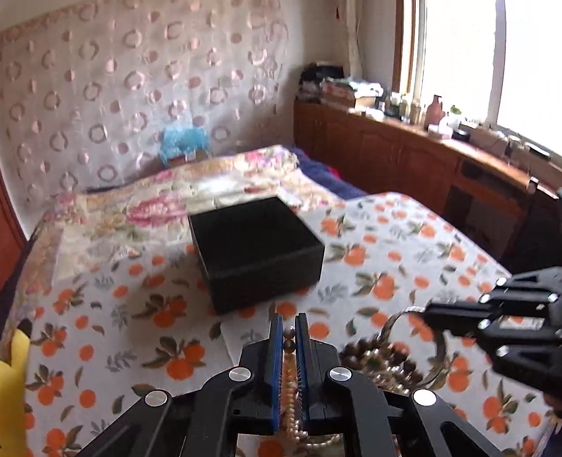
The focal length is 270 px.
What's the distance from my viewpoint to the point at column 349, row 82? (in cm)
164.0
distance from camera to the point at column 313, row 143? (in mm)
2156
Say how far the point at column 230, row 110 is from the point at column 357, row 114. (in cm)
97.2
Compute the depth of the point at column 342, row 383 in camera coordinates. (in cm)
6.6
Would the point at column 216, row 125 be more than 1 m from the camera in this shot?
Yes.
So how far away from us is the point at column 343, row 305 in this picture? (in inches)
11.3
